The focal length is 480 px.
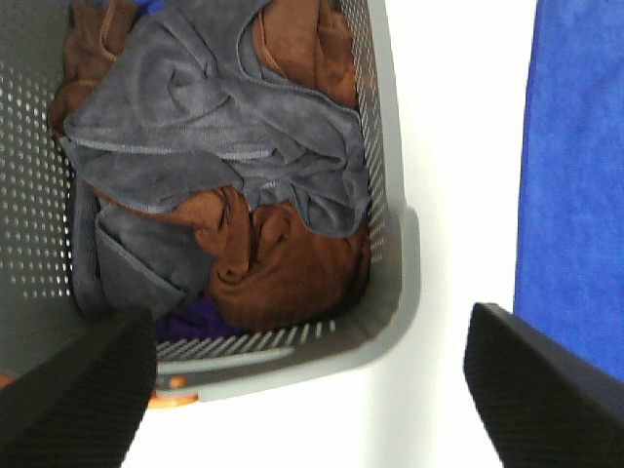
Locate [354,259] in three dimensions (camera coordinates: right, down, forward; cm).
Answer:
(3.6, 3.8, 39.2)

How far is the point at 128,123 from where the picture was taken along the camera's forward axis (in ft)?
1.31

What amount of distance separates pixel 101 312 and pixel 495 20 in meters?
0.44

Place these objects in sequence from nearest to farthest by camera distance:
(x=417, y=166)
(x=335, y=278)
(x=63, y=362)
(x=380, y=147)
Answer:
(x=63, y=362) < (x=380, y=147) < (x=335, y=278) < (x=417, y=166)

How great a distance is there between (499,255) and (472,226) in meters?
0.04

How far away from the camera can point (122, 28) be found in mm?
412

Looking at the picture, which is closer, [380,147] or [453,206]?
[380,147]

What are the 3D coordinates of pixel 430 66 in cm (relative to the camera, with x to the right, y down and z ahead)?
(11.6, -14.0, 46.5)

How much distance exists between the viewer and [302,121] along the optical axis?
41.6 cm

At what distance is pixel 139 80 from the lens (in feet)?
1.31

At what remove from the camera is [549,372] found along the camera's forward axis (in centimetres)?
8.6

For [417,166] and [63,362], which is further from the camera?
[417,166]

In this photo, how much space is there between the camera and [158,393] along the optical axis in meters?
0.24

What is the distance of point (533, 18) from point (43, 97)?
1.463 feet

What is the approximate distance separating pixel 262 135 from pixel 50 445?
35.7cm

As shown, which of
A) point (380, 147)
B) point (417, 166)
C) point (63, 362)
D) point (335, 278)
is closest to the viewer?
point (63, 362)

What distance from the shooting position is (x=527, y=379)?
3.66 inches

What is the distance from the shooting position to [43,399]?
0.08 metres

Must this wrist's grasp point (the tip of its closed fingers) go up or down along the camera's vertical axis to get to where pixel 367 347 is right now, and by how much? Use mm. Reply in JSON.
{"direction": "down", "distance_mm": 36}

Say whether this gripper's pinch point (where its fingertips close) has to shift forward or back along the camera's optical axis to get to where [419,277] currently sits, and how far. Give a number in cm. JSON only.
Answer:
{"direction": "forward", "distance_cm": 12.4}

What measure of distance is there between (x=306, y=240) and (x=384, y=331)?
0.563ft

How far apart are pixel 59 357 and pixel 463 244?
0.40m

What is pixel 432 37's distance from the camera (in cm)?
46.9

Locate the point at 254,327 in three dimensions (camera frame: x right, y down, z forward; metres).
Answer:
(-0.045, 0.094, 0.394)

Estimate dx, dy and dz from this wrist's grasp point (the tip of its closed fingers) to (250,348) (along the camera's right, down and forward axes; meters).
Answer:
(-0.042, 0.065, 0.221)

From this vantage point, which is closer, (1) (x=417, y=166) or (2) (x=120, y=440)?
(2) (x=120, y=440)

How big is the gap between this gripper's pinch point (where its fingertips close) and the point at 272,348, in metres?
0.21
